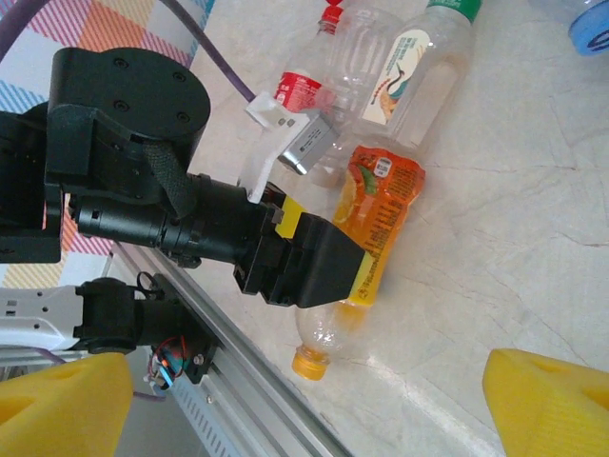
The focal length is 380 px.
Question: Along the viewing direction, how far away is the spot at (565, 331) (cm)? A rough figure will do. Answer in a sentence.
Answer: The camera depth at the spot at (565, 331) is 24 cm.

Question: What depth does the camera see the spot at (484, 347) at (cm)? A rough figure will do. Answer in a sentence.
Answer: The spot at (484, 347) has a depth from the camera of 27 cm.

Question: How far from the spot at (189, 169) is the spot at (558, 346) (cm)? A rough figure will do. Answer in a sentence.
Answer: The direct distance between the spot at (558, 346) and the spot at (189, 169) works out to 53 cm.

